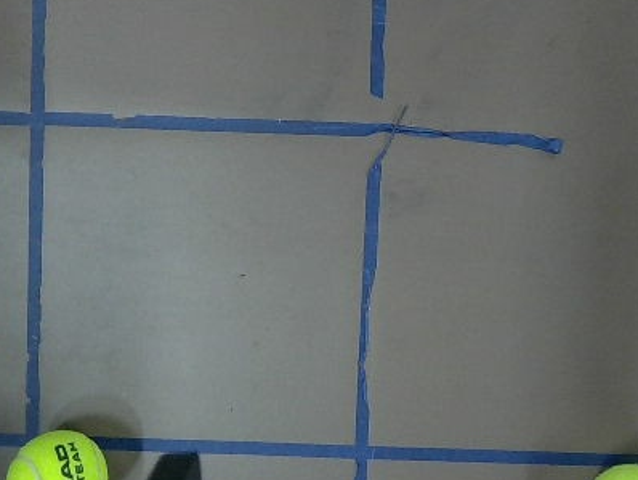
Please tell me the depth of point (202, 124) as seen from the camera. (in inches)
Approximately 21.4in.
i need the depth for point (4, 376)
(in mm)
Close to 578mm.
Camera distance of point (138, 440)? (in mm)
580mm from the camera.
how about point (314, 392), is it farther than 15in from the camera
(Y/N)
Y
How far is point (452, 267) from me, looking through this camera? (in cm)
About 55.0cm.
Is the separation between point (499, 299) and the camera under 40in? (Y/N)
Y
